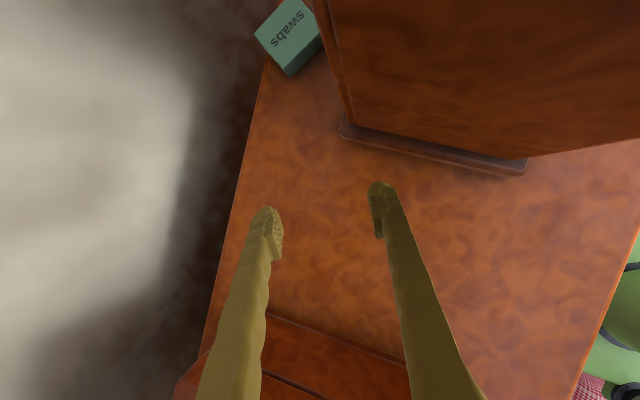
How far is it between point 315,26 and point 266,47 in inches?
1.87

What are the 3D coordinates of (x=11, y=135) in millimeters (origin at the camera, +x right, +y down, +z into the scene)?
(-189, -39, 151)

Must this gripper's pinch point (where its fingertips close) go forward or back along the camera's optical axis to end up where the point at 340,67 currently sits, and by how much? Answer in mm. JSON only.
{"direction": "back", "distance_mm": 64}

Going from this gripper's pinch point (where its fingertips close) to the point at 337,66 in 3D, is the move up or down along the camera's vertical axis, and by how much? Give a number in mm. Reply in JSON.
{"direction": "up", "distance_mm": 66}

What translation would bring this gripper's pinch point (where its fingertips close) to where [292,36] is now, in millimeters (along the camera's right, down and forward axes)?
(-27, -154, 46)

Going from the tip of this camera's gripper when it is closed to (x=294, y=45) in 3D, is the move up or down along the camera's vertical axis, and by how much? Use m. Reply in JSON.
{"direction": "up", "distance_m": 0.146}

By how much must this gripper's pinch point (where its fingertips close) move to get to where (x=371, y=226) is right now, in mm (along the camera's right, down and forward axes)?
(46, 17, 61)

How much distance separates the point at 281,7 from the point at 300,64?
0.157 ft

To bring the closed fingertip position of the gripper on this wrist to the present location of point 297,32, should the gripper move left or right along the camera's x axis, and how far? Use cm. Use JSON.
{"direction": "left", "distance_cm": 2.3}

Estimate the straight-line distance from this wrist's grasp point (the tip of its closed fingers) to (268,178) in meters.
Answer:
0.101

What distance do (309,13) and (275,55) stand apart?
4.5cm

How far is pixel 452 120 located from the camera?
0.441 feet

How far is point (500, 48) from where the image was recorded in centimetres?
6.8

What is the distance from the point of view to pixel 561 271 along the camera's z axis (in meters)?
0.205

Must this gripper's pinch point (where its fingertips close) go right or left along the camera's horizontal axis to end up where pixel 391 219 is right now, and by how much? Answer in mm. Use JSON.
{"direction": "right", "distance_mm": 33}

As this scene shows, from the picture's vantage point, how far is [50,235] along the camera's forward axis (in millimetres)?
184

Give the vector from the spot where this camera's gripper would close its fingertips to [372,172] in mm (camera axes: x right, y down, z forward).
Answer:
(46, -34, 58)

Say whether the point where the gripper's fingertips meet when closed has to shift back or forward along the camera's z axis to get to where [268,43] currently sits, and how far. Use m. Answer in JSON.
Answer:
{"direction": "forward", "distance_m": 0.051}

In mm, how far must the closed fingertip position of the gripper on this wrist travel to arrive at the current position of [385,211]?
53

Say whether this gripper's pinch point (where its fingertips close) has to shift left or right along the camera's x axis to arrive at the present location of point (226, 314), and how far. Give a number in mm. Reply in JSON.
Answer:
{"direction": "left", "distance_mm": 36}
